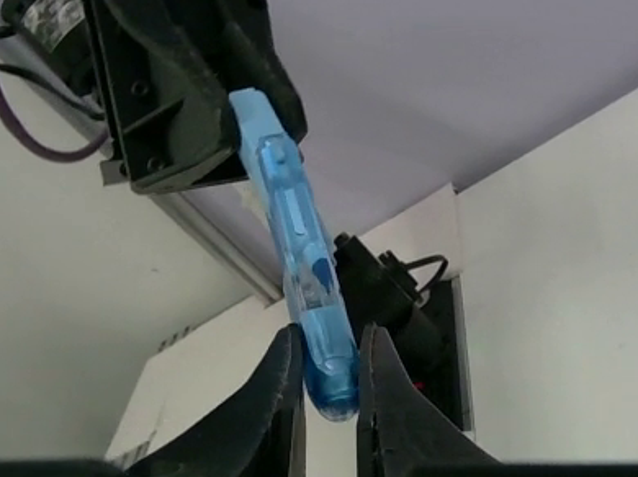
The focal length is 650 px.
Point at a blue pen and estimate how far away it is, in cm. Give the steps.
Pixel: (270, 157)
Endpoints: (281, 258), (329, 244)
Size in pixels = √((329 - 281)² + (258 - 244)²) = 50 px
Physical size ≈ 1.3 cm
Depth = focal length × physical size / size in pixels = 650 × 1.3 / 50 = 16.9 cm
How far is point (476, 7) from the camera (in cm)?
70.0
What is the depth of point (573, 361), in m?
0.51
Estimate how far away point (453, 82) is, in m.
0.75
